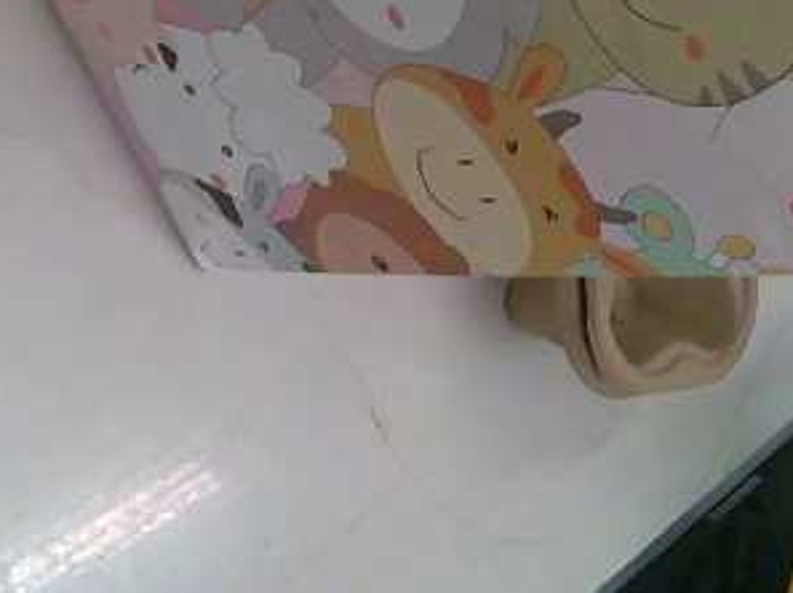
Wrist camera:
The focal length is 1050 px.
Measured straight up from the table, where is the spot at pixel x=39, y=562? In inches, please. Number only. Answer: 0.0
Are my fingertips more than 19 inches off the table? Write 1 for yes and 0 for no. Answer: 0.
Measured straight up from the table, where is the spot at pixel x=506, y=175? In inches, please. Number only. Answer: 5.5
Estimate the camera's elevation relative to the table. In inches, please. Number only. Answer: 11.0
